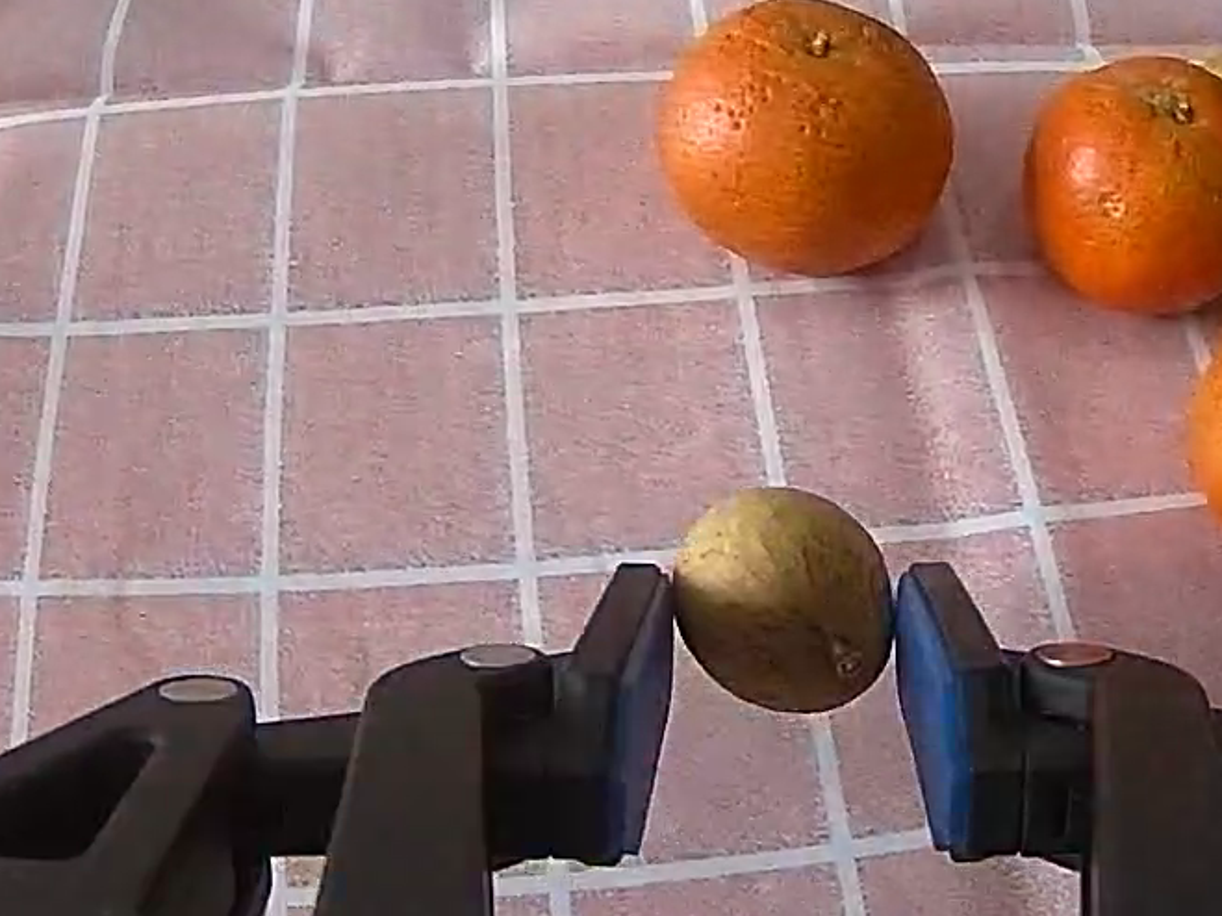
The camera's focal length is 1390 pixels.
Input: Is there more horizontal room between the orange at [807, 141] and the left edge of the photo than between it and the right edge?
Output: Yes
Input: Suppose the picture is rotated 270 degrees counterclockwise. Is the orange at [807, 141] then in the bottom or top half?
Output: Bottom
